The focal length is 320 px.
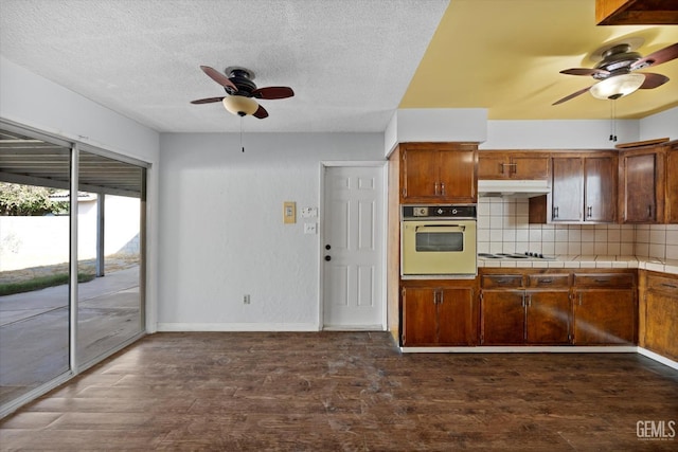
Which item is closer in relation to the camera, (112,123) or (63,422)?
(63,422)

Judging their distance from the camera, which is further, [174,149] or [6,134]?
[174,149]

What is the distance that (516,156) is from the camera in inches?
146

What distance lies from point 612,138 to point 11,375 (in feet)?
20.4

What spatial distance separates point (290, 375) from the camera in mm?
2918

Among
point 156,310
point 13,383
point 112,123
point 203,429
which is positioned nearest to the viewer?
point 203,429

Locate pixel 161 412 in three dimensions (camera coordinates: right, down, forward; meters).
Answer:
(-1.32, 1.39, 2.36)

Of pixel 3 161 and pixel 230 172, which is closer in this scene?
pixel 3 161

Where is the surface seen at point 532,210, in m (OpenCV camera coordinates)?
(2.43, -0.20, 3.97)

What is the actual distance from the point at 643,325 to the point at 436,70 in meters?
3.49

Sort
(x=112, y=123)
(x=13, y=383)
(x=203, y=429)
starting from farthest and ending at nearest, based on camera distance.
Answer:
(x=112, y=123), (x=13, y=383), (x=203, y=429)

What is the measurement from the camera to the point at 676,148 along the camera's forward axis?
3.34m

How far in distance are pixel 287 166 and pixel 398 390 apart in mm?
2876

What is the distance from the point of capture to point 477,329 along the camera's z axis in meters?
3.44

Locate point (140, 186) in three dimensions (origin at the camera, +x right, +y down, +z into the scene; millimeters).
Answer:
(-2519, -497, 4008)

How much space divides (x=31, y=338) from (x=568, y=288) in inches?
232

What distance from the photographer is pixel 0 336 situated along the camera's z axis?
3.14 m

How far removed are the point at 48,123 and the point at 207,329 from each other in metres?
2.74

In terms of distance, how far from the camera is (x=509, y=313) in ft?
11.3

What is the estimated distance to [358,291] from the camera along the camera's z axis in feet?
13.9

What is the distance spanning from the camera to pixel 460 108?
338 centimetres

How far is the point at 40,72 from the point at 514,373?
4.82 metres

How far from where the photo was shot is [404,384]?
9.04 feet
